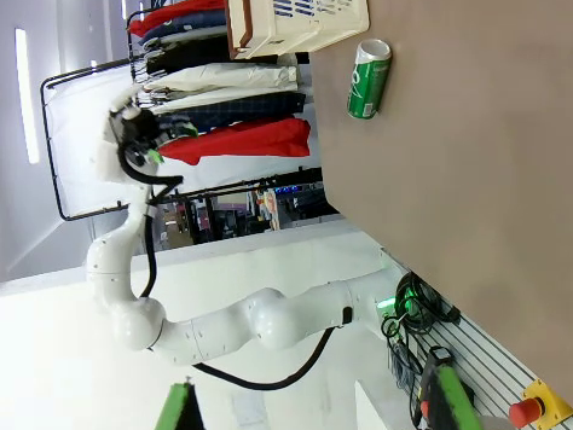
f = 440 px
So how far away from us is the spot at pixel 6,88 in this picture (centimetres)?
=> Maybe 264.3cm.
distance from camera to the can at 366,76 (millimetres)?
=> Its depth is about 641mm.
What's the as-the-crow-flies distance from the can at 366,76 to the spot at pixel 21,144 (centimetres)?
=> Roughly 309.4cm.
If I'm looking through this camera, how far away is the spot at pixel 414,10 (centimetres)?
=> Its depth is about 53.0cm.
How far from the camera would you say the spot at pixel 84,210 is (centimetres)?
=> I'd say 271.6cm.
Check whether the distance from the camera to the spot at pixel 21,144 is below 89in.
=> no
